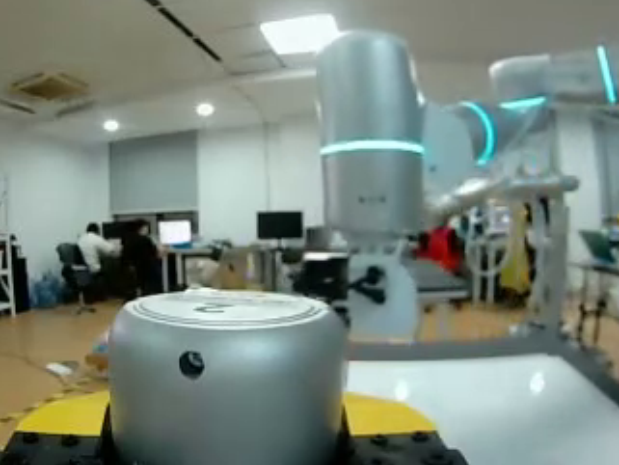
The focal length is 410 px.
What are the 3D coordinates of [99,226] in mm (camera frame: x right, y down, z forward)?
(-2882, -68, 5113)

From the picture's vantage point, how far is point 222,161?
521.4 cm

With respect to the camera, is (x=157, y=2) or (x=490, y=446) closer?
(x=490, y=446)

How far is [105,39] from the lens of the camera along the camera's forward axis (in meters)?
2.78

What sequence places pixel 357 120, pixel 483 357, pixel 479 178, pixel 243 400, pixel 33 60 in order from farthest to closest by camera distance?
pixel 33 60
pixel 479 178
pixel 483 357
pixel 357 120
pixel 243 400

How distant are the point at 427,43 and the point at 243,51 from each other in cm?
171.8

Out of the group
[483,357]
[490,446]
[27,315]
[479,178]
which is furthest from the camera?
[27,315]

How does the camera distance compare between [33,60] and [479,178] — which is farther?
[33,60]

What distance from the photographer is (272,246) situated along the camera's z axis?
4681 millimetres

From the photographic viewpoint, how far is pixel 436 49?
354.2 centimetres

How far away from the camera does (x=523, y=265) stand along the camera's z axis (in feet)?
13.36

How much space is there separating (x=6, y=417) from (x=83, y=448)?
236.7cm

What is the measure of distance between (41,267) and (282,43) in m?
4.04

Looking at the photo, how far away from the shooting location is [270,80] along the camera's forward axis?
4118 millimetres

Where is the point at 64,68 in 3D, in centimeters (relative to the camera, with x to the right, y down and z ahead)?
(-225.4, -157.0, 312.4)

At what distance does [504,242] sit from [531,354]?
14.065 feet

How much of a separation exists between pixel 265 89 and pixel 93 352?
129.69 inches

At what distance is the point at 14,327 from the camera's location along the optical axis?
3314mm

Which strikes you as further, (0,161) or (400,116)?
(0,161)

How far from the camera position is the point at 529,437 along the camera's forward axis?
0.40 metres

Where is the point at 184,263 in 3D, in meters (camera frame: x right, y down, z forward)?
(-1.591, 0.403, 5.044)

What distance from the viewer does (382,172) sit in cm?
34.9

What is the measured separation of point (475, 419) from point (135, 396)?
51.7 cm
